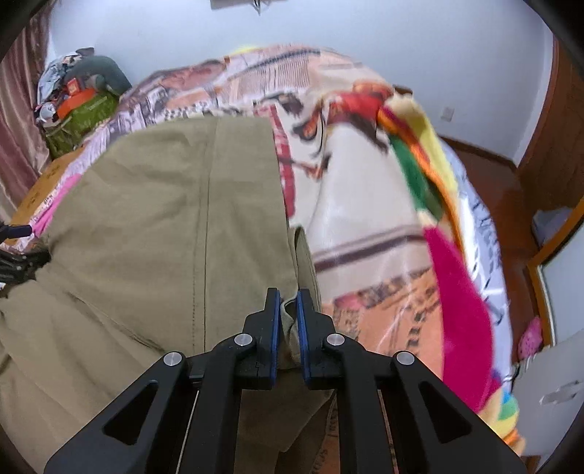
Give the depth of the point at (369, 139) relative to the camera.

roughly 0.177 meters

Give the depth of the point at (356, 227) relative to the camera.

roughly 0.143 meters

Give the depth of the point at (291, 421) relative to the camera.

roughly 0.084 meters

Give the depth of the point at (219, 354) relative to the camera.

roughly 0.065 meters

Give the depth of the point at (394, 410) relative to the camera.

roughly 0.051 meters

